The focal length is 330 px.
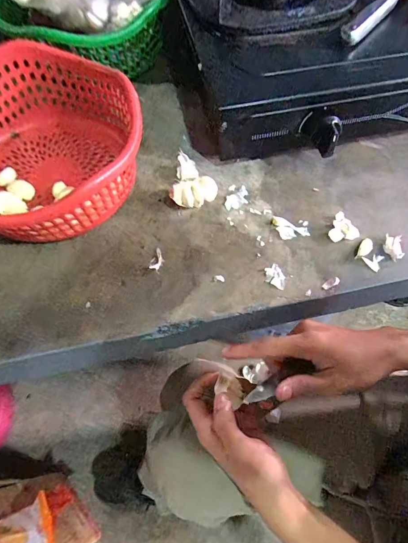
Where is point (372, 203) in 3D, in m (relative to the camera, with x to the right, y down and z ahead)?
(0.212, -0.083, 0.388)

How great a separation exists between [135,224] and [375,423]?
1.317 feet

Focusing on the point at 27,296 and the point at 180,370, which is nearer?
the point at 27,296

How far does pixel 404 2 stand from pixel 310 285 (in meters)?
0.381

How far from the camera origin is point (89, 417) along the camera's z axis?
42.21 inches

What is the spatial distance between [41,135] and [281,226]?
0.321 m

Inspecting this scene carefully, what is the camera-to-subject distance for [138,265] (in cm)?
37.5

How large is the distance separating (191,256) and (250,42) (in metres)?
0.258

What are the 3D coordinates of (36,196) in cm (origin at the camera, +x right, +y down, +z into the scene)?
(-18.5, -8.4, 41.9)

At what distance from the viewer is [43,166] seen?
44.0 centimetres

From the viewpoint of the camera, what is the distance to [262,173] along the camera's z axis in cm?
41.9

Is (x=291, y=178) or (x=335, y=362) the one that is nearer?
(x=335, y=362)

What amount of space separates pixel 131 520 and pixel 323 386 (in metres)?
0.904

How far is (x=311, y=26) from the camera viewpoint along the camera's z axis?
0.393 meters

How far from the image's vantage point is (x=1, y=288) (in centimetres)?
37.7

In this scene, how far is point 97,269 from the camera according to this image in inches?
14.83

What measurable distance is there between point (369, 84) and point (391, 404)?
398 mm

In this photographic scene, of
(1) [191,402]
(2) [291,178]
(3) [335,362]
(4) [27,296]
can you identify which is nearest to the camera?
(3) [335,362]

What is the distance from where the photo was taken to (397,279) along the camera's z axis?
0.344 m

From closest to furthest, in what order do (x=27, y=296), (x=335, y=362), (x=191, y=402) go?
1. (x=335, y=362)
2. (x=191, y=402)
3. (x=27, y=296)

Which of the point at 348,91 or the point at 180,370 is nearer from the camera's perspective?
the point at 348,91

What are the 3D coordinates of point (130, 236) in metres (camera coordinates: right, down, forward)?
(-0.078, -0.038, 0.394)

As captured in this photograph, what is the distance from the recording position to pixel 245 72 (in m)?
0.413
